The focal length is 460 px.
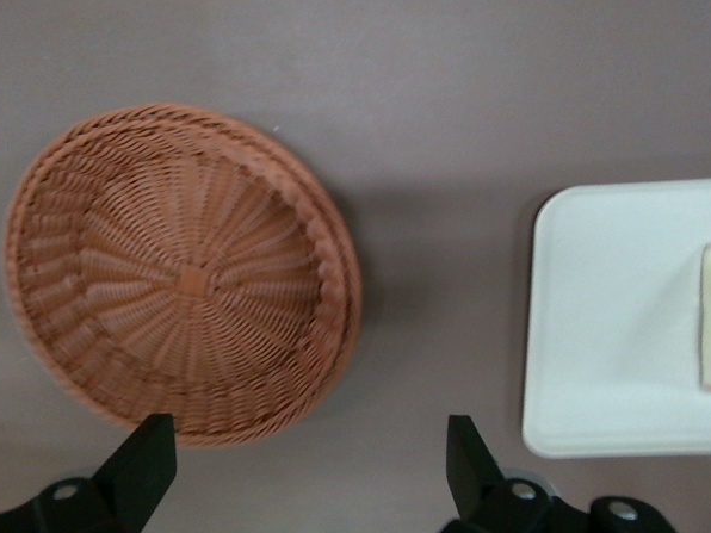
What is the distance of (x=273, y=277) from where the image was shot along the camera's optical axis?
40.5 centimetres

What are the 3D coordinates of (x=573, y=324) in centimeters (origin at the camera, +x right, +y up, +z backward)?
(20.0, -5.4, -42.6)

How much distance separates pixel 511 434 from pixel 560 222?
0.715ft

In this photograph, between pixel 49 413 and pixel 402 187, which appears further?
pixel 49 413

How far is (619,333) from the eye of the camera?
42.7 cm

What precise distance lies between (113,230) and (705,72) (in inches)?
19.57

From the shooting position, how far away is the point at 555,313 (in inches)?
16.64

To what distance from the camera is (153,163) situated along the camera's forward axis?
1.248 feet

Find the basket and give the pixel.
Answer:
(178, 272)

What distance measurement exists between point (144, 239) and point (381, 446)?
1.000 ft

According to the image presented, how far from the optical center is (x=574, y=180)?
389 mm

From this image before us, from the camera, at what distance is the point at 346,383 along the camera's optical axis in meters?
0.45

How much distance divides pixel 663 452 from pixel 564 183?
29.7 cm

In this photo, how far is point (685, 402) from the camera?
0.45 m

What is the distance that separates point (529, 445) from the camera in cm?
45.6

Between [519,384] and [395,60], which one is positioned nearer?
[395,60]

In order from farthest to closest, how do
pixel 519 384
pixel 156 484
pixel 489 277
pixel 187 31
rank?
pixel 519 384 → pixel 489 277 → pixel 187 31 → pixel 156 484

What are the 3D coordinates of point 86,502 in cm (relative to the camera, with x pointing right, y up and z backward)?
(-5.8, -5.1, -9.8)
